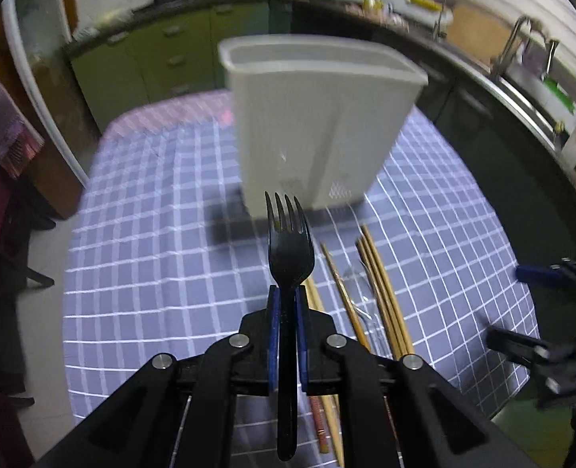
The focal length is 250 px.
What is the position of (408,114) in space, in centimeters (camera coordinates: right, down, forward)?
(10.0, -9.9, 16.7)

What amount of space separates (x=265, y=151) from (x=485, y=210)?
367mm

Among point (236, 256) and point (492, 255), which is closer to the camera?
point (236, 256)

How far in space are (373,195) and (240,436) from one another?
0.991 feet

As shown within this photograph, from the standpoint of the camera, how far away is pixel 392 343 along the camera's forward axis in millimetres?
207

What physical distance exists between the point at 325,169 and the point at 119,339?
26.2 centimetres

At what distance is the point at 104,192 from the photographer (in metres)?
0.269

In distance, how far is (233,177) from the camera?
290 millimetres

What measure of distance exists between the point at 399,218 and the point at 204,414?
289 mm

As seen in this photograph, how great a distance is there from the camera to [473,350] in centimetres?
20.2

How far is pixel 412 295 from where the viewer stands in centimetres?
23.4

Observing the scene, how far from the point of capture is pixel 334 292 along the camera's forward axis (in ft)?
0.759

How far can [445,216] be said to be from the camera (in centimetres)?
29.0

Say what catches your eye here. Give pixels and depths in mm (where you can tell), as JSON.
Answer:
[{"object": "white utensil holder", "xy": [320, 132], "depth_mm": 170}, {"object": "sink", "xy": [527, 64]}, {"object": "black plastic fork", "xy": [288, 251], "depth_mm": 135}]

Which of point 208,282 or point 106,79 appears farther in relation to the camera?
point 106,79

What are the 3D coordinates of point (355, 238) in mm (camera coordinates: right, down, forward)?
(74, 5, 261)

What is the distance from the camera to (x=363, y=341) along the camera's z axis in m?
0.206

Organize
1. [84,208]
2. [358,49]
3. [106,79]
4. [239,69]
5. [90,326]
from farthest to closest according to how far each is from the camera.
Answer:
[106,79]
[84,208]
[90,326]
[358,49]
[239,69]
